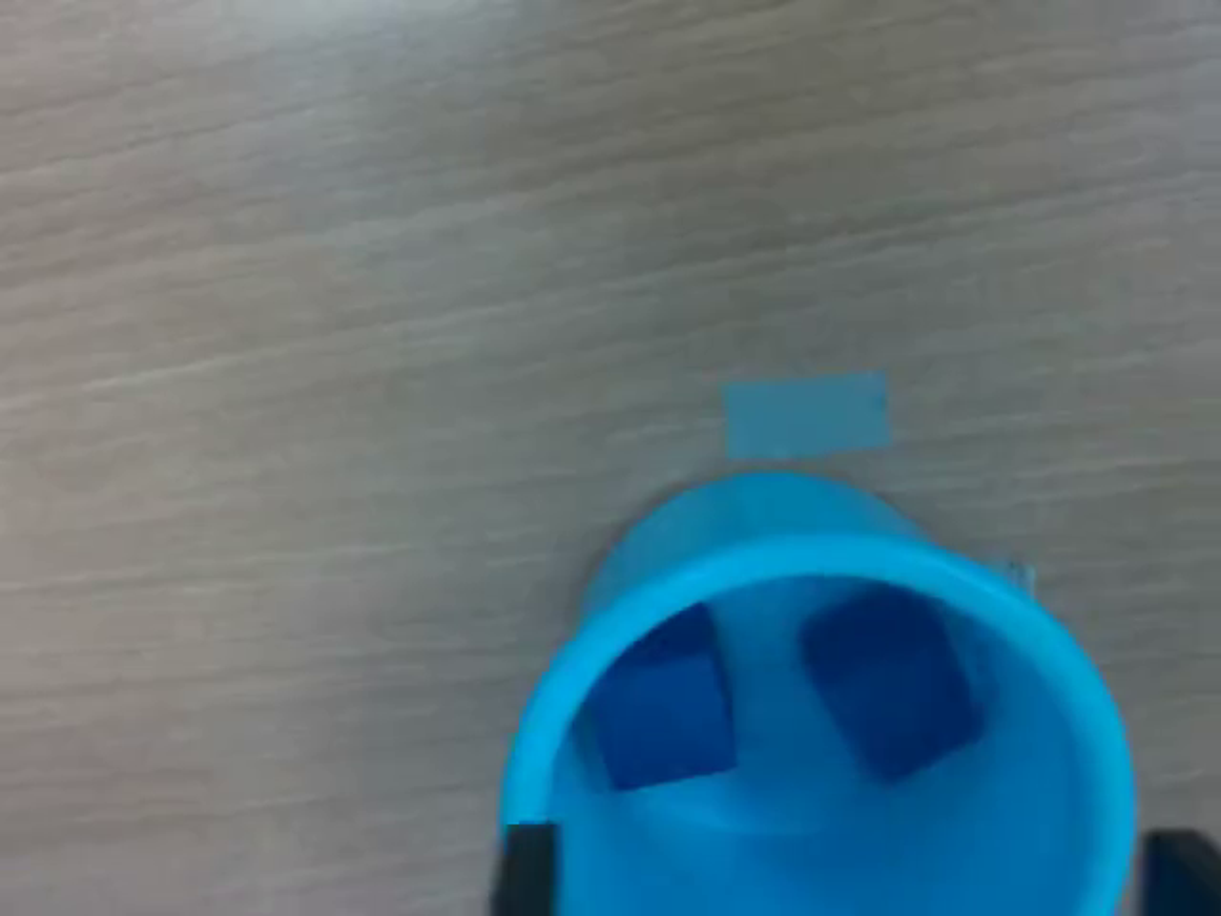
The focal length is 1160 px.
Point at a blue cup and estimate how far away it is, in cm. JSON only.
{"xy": [1015, 825], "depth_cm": 21.2}
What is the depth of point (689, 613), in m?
0.238
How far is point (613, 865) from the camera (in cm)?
23.1
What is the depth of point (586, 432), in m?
0.244
